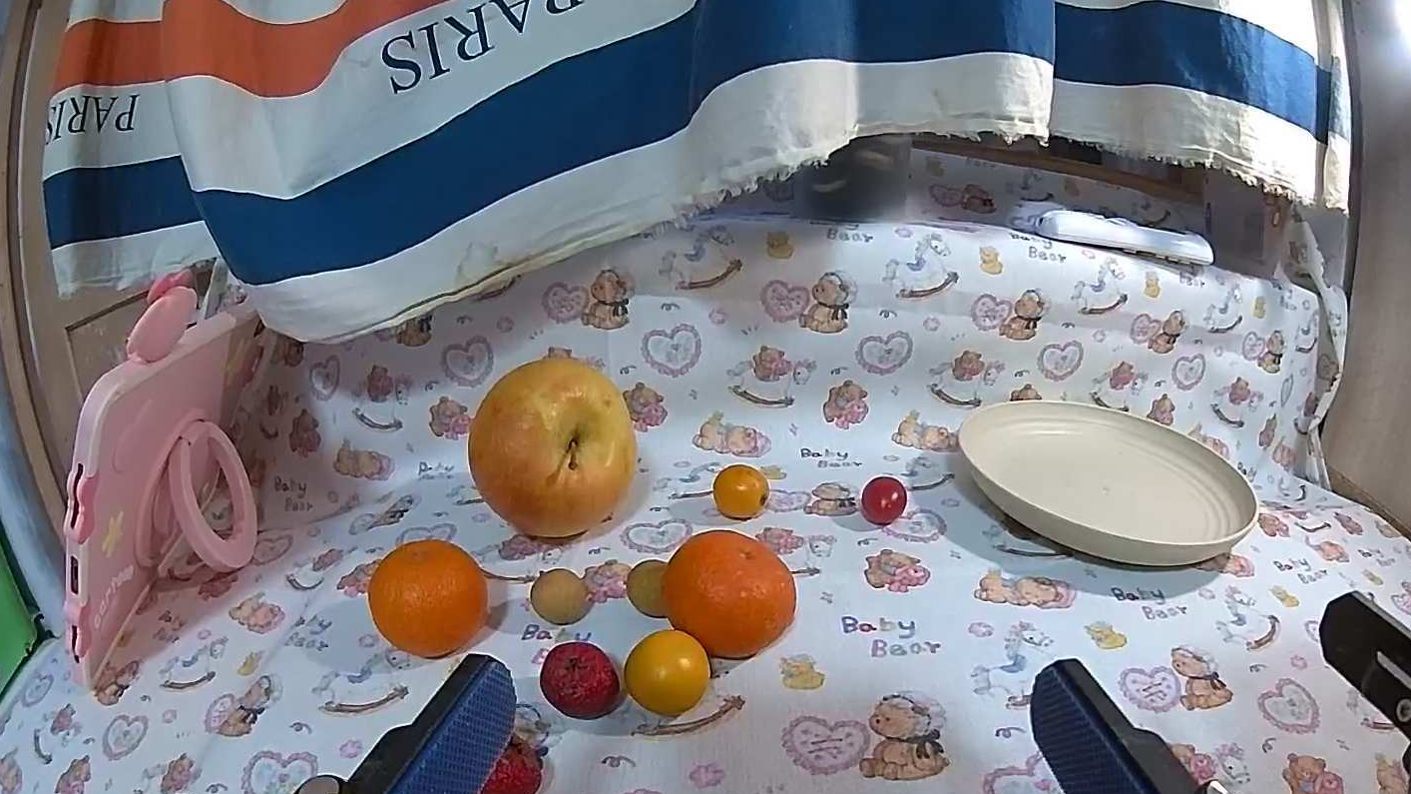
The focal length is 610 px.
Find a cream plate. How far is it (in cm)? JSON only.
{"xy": [1112, 485], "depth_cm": 33.6}
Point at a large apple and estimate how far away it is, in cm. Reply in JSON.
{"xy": [552, 449], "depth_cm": 26.1}
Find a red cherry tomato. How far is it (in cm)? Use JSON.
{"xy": [884, 498], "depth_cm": 30.9}
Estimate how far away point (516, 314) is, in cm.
34.2
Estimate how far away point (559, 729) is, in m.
0.191
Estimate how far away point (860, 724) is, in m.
0.197
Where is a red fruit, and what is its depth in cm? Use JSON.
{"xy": [580, 679], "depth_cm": 18.9}
